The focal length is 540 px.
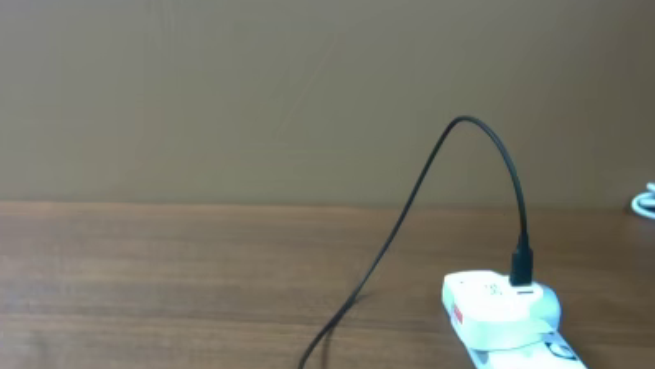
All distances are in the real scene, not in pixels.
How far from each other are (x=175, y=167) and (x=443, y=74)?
1.083 feet

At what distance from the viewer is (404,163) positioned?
0.625m

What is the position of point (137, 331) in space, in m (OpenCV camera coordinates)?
(-0.150, 0.117, 0.419)

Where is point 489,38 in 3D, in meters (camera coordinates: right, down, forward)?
(0.171, -0.152, 0.566)

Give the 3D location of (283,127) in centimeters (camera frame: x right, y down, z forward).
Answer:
(-4.9, -6.4, 62.1)

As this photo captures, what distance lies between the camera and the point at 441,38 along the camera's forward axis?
570mm

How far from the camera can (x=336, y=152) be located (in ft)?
2.055

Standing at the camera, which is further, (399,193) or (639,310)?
(399,193)

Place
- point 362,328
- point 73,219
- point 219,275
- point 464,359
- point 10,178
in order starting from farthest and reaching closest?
point 10,178
point 73,219
point 219,275
point 362,328
point 464,359

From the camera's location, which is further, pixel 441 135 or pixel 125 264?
pixel 441 135

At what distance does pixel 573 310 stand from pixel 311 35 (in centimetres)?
37.4

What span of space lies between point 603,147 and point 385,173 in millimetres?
247

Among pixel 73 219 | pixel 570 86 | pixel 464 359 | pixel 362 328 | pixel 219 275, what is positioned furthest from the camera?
pixel 73 219

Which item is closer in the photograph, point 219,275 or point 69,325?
point 69,325

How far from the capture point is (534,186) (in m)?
0.623

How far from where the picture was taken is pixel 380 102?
1.971 feet

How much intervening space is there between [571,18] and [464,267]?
28.0 centimetres

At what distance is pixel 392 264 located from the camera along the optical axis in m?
0.513

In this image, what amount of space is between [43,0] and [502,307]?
55.8cm

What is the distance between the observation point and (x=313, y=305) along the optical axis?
1.473 feet

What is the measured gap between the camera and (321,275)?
49.5cm

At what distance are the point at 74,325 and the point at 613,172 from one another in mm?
578

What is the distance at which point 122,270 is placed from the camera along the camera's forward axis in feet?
1.666
